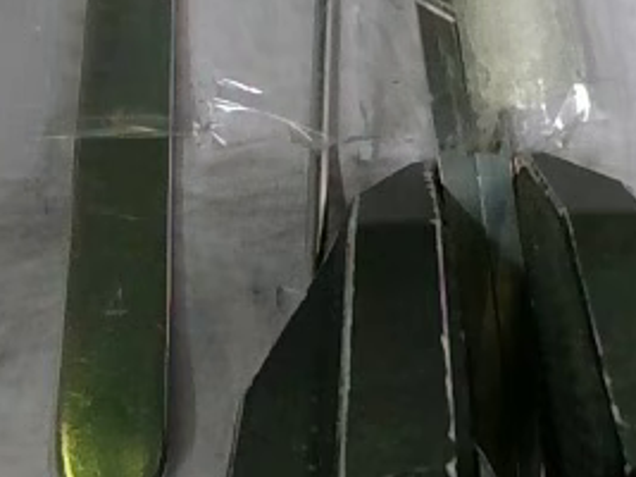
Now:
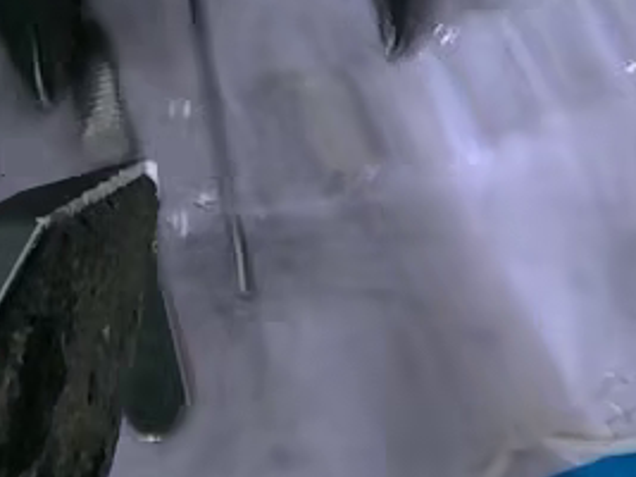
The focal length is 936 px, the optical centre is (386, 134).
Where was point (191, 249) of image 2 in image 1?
[235, 186]
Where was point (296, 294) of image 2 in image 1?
hidden
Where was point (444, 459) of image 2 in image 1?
out of view
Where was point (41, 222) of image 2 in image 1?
on the gripper
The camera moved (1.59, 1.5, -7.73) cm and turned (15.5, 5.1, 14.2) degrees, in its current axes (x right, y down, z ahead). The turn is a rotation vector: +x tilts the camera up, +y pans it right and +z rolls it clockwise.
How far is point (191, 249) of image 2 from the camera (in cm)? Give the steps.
Match in image 1: (235, 186)
Lens distortion: small
Without the rotation = (235, 186) rotated by (-15.5, -5.1, -14.2) degrees = (189, 502)
Disparity in y = 502 - 249 = 253 px
Pixels from centre = 502 - 134 = 368 px
Depth = (focal length * move down - pixels from centre * move ahead) / disparity = (936 * 1.5 - 368 * (-7.73)) / 253 = (1404 - (-2844.64)) / 253 = 4248.64 / 253 = 16.8 cm
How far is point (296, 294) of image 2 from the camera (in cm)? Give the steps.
Match in image 1: hidden, so can't triangulate
Depth by eye ~ 16.3 cm
